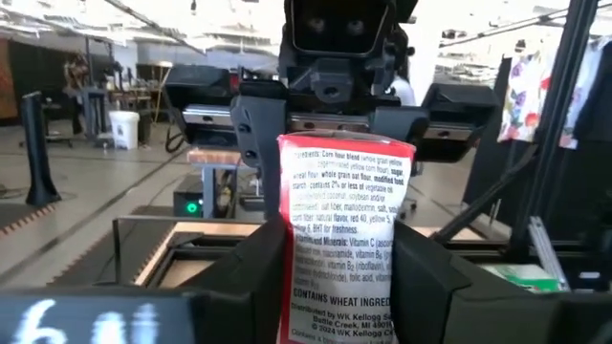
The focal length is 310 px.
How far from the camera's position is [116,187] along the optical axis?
11.202 feet

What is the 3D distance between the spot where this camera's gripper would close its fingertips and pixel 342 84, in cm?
9.4

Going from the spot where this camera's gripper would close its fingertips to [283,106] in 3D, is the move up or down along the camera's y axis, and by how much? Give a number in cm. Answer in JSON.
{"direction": "up", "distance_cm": 5.6}

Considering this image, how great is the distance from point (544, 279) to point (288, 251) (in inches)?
22.16

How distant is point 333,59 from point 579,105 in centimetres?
313.3

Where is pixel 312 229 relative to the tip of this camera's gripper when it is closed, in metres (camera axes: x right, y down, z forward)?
(-0.009, -0.003, -0.022)

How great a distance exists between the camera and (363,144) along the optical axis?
0.09 meters

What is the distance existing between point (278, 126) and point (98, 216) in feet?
10.39

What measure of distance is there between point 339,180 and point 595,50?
10.756ft

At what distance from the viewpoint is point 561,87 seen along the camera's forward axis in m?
0.58

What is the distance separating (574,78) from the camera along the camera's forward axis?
57.8 centimetres

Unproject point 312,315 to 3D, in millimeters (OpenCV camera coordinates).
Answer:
(1, 40, 88)

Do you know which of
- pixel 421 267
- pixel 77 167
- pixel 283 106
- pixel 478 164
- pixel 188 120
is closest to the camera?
pixel 421 267

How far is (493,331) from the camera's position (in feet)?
0.16

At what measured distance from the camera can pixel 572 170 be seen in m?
2.48

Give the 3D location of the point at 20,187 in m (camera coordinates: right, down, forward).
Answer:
(-2.888, 0.131, 3.078)

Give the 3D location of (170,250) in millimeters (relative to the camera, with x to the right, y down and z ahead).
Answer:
(-261, 145, 586)

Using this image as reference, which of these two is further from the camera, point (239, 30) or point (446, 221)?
point (239, 30)

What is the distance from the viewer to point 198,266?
0.57 meters

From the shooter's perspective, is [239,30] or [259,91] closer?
[259,91]

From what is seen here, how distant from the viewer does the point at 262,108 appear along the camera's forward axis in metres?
0.17

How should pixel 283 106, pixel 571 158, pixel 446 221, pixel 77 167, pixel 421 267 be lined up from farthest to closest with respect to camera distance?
1. pixel 77 167
2. pixel 446 221
3. pixel 571 158
4. pixel 283 106
5. pixel 421 267

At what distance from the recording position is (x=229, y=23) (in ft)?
15.27

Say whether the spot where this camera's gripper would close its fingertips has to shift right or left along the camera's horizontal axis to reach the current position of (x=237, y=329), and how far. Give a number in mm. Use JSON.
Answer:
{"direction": "left", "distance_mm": 21}

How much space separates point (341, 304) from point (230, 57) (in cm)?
523.2

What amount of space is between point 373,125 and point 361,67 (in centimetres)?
3.7
